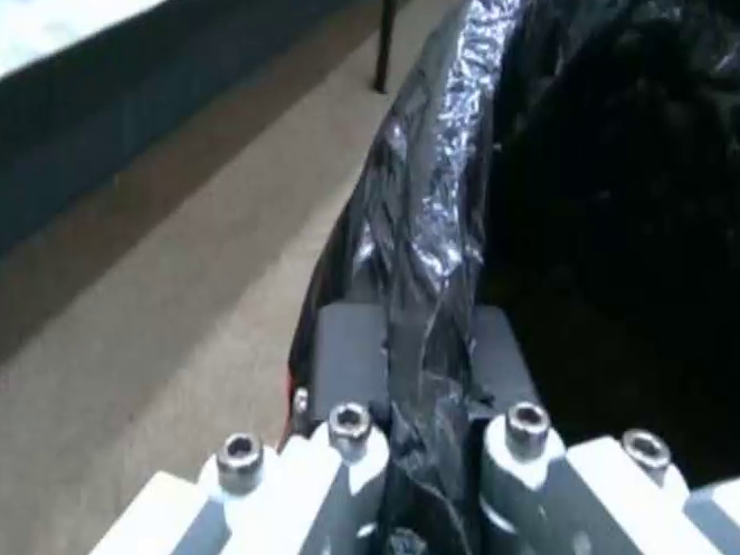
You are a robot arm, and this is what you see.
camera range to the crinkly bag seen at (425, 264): 4.1 inches
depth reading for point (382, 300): 4.6 inches
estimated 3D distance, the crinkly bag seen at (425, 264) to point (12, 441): 20.5 inches
